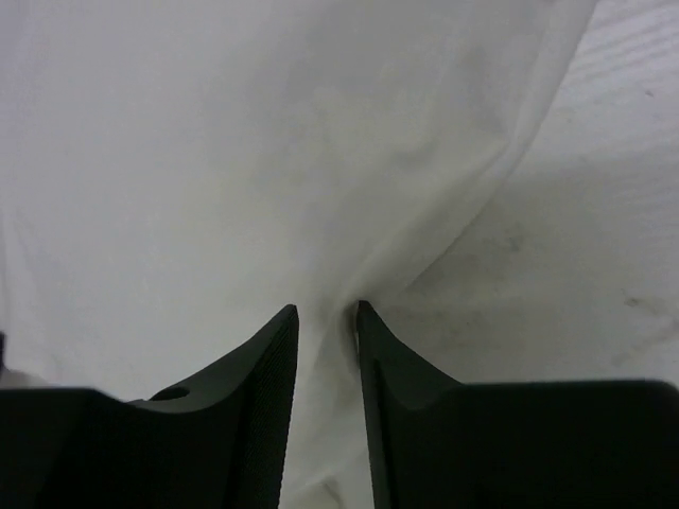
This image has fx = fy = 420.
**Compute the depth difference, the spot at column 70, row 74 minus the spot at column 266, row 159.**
~4.7cm.

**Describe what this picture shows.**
A dark two-fingered gripper is positioned over a piece of plain white or pale grey fabric lying on a light-coloured surface with faint marks.

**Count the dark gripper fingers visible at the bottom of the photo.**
There are two dark gripper fingers.

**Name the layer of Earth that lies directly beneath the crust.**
The mantle

